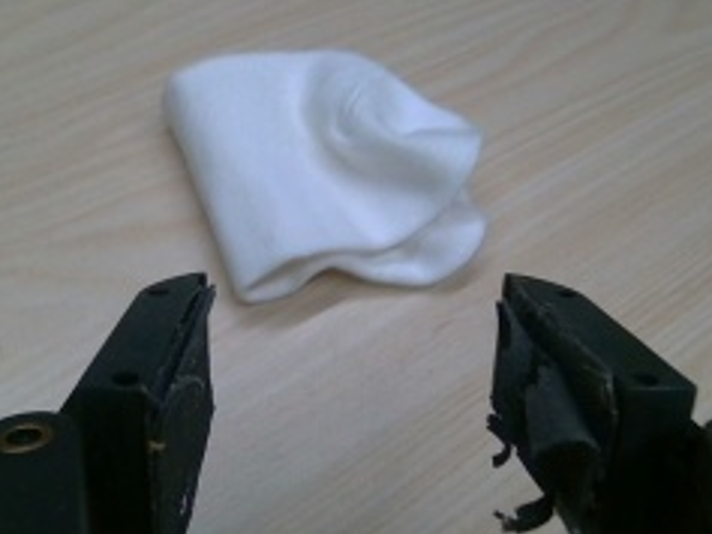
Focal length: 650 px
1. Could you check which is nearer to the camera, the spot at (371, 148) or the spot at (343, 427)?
the spot at (343, 427)
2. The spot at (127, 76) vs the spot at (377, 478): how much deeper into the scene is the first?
7.2 centimetres
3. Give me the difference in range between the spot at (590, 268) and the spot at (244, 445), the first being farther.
4.9 centimetres
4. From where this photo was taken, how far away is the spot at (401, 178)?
18.0 centimetres
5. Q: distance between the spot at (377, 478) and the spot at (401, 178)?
8.1 centimetres
